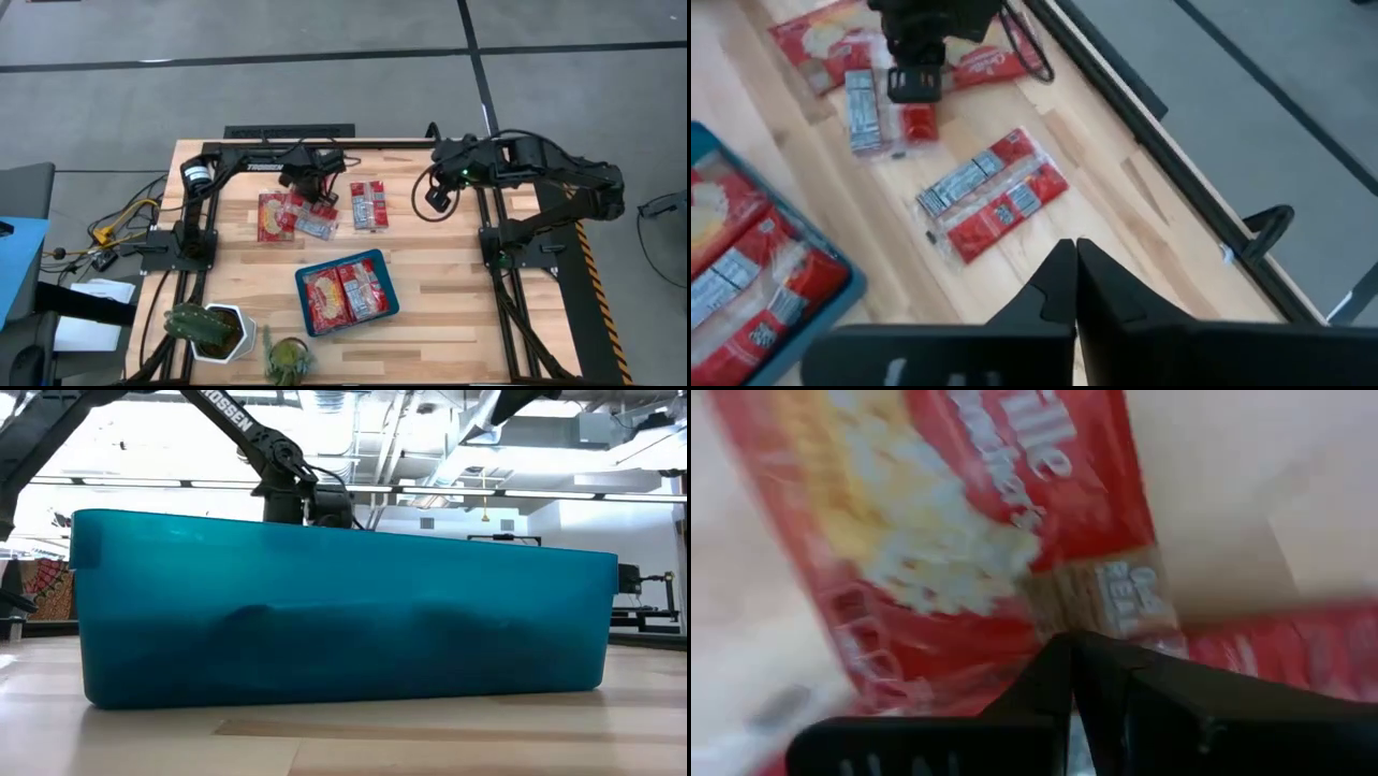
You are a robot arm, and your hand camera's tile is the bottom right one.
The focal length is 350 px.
### What's the distance from my viewpoint to the red packet at (961,531) in millimetres?
approximately 100 mm

### What's the distance from my viewpoint to the spot at (767,476) in millimetres?
approximately 96 mm

### What's the distance from my viewpoint to the spot at (1201,451) in millimetres?
approximately 94 mm

### What's the distance from my viewpoint to the spot at (936,628) in millimetres?
approximately 106 mm

### What's the distance from my viewpoint to the spot at (1211,425) in millimetres?
approximately 92 mm

### What's the distance from my viewpoint to the spot at (1236,429) in millimetres?
approximately 91 mm

### ok so the spot at (1090,411) and the spot at (932,662), which one is further away from the camera in this shot
the spot at (932,662)

### Not the pixel distance, the real one: how far is the red packet at (961,531) from the spot at (1201,451) in millimetres?
approximately 70 mm

